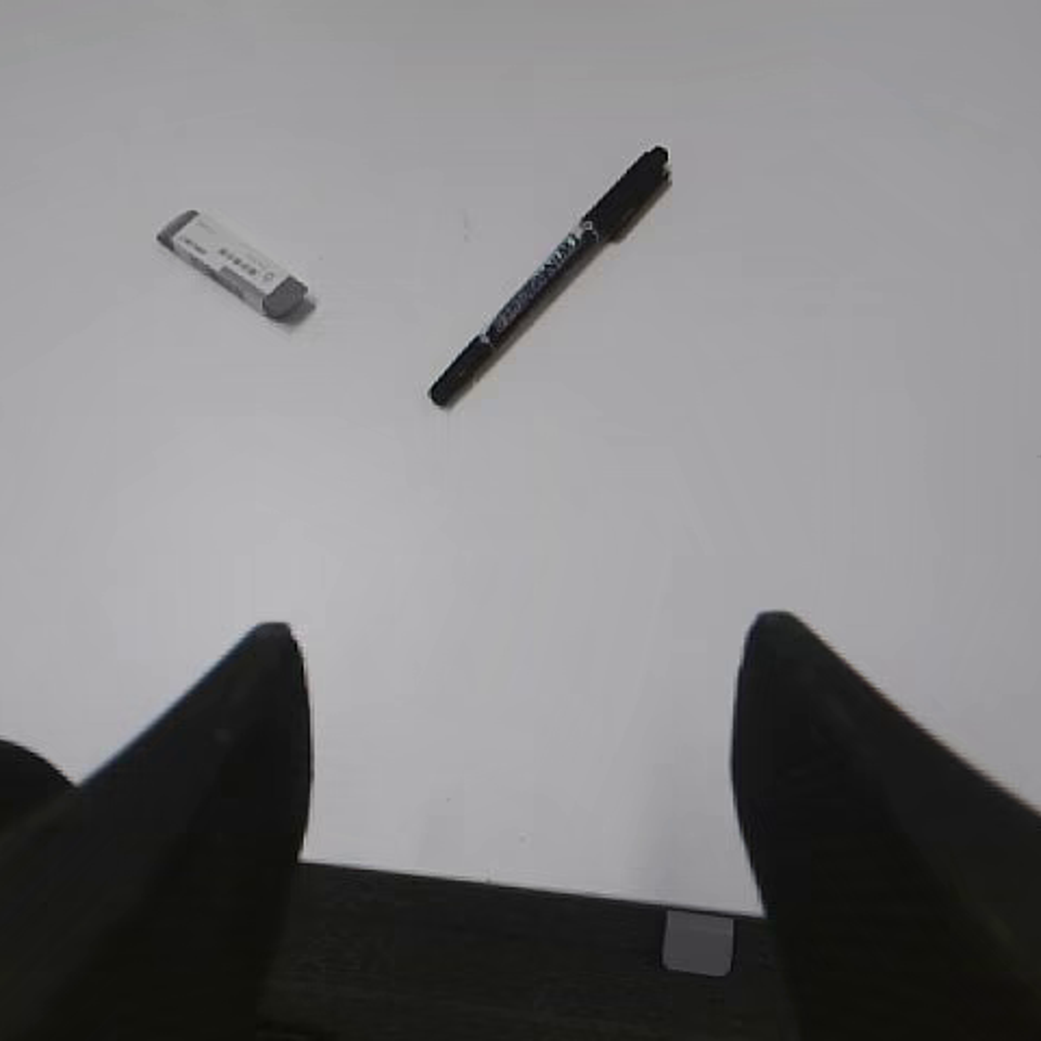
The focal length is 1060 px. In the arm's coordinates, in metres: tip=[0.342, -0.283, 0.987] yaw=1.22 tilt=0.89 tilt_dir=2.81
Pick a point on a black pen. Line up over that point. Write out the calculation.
Black pen: pixel (608, 217)
Going straight down, the gripper lands at: (531, 890)
Offset right in the picture ≈ 0.033 m
Offset up in the picture ≈ 0.231 m
Picture right, in the arm's axes = (cos(yaw), sin(yaw)) = (cos(1.22), sin(1.22)) = (0.344, 0.939)
Picture up, in the arm's axes = (-sin(yaw), cos(yaw)) = (-0.939, 0.344)
Move = offset right × picture right + offset up × picture up = 0.033 × (0.344, 0.939) + 0.231 × (-0.939, 0.344) = (-0.206, 0.110) m
Target = tip + move = (0.342, -0.283) + (-0.206, 0.110) = (0.136, -0.173) m
Distance to move = √((-0.206)² + 0.110²) = 0.234 m
Lined up to begin with (within 0.02 m)? 0.234 ≥ 0.02, so no
